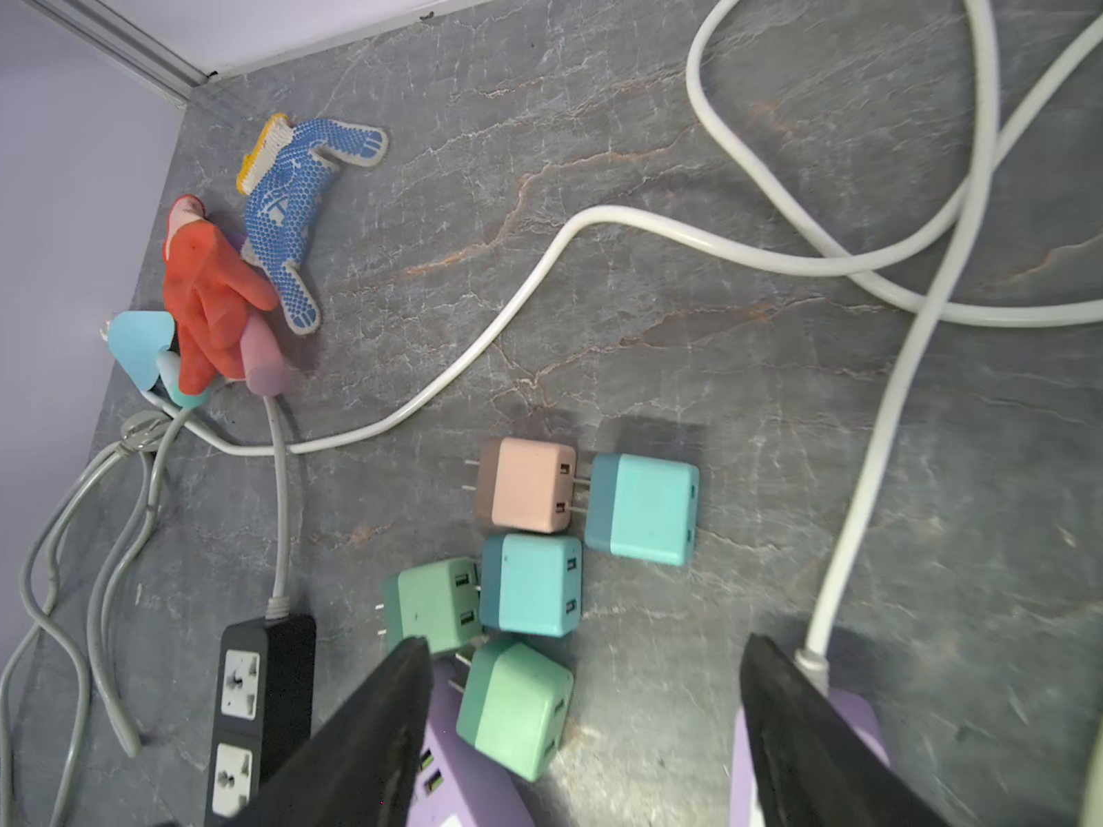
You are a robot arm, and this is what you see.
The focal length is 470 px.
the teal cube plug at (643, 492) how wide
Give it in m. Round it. 0.05 m
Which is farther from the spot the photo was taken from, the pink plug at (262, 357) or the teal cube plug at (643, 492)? the pink plug
